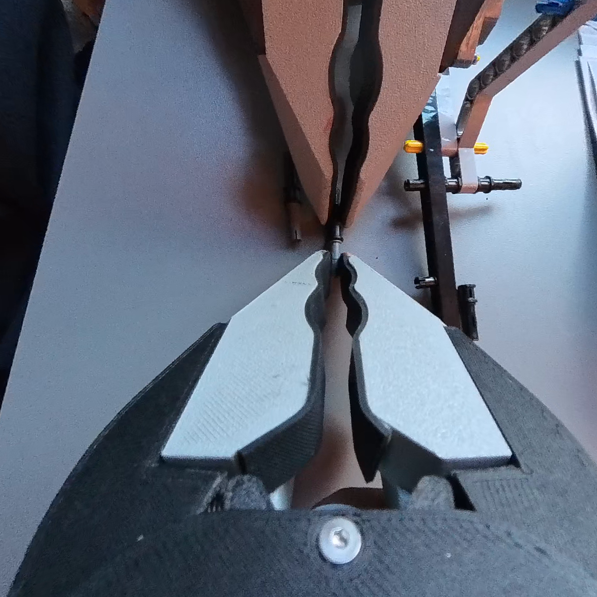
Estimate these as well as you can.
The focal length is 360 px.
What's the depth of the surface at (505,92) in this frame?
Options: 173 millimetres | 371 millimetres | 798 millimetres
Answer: 173 millimetres
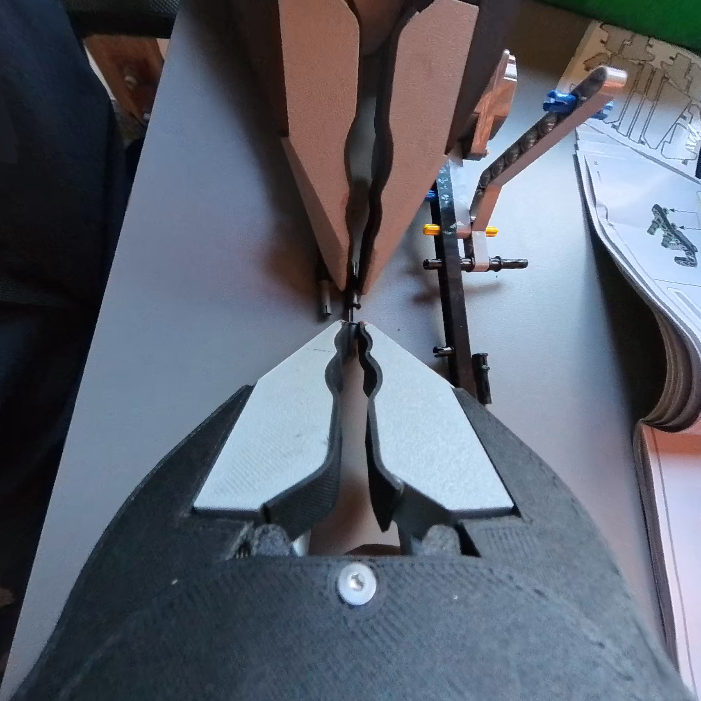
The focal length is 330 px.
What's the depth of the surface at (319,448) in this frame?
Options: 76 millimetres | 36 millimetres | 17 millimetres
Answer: 76 millimetres
